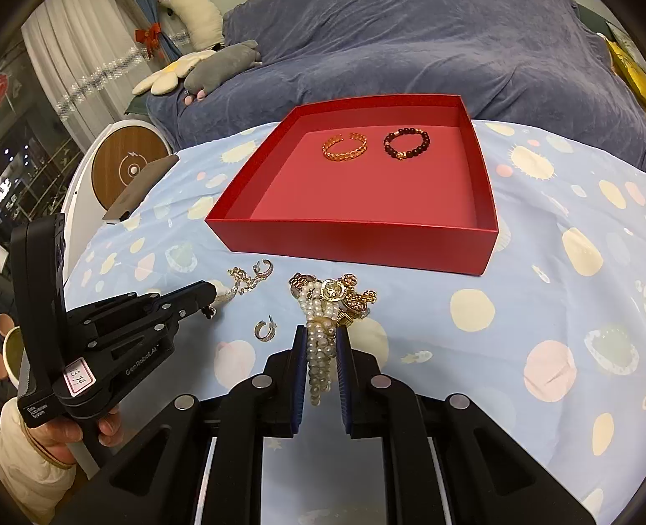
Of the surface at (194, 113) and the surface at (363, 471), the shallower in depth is the surface at (363, 471).
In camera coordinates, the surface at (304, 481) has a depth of 119 millimetres.
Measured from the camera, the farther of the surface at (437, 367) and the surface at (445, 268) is the surface at (445, 268).
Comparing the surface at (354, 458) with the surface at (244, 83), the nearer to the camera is the surface at (354, 458).
